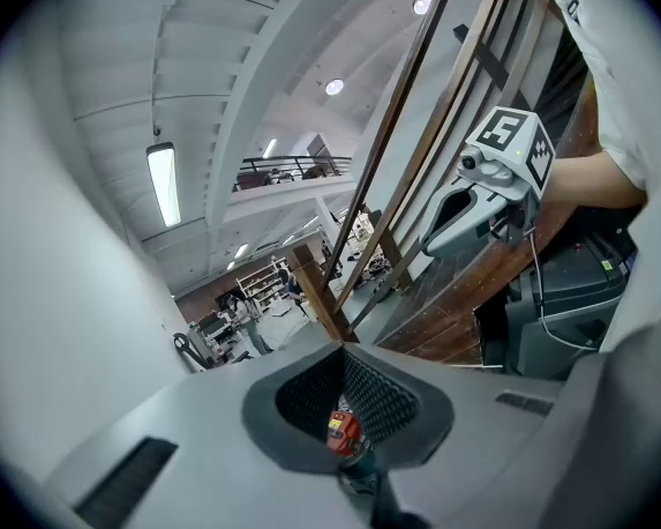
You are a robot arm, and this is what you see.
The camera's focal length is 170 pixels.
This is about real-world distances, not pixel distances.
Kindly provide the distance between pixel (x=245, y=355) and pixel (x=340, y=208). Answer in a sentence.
A straight line from pixel (x=245, y=355) to pixel (x=340, y=208) would be 5.027 m long.
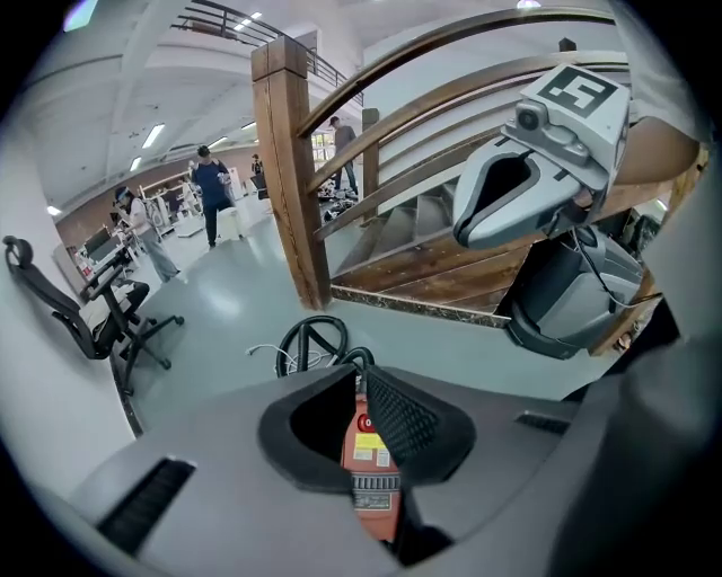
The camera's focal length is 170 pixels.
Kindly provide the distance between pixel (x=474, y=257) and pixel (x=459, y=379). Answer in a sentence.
A straight line from pixel (x=474, y=257) to pixel (x=459, y=379) would be 0.571 m long.
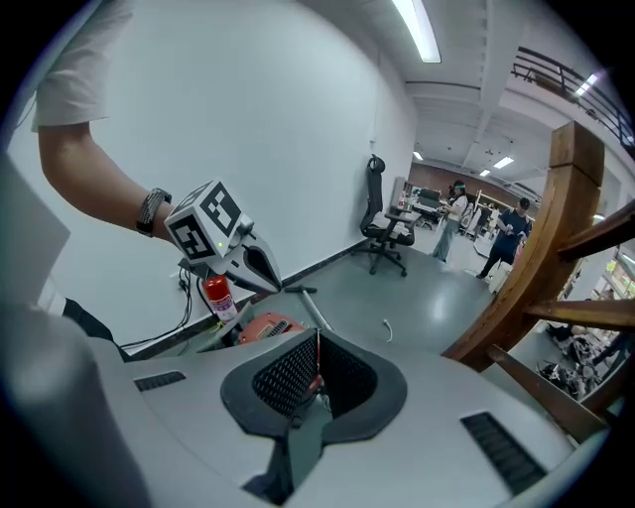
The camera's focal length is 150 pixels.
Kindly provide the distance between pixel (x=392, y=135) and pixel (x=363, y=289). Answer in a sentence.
A straight line from pixel (x=392, y=135) to pixel (x=363, y=289) would be 1.951 m long.
